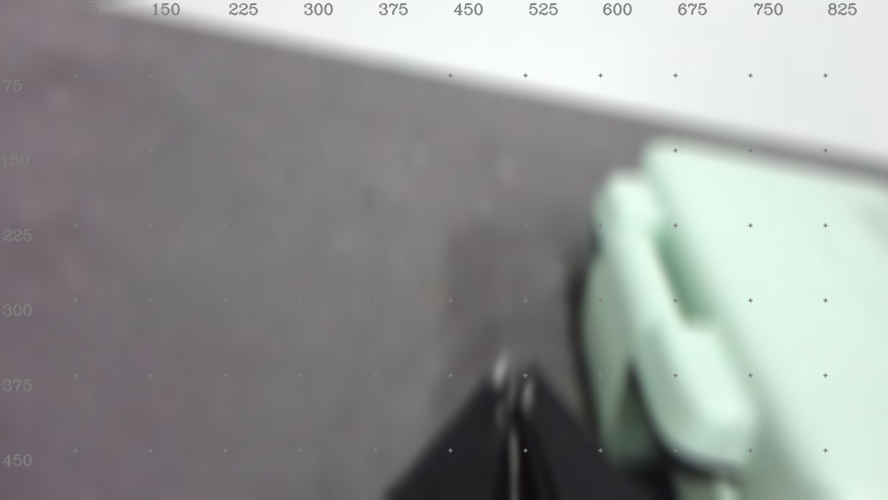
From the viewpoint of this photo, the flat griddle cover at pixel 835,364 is 26.0 centimeters away.
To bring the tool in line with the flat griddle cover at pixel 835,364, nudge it right.
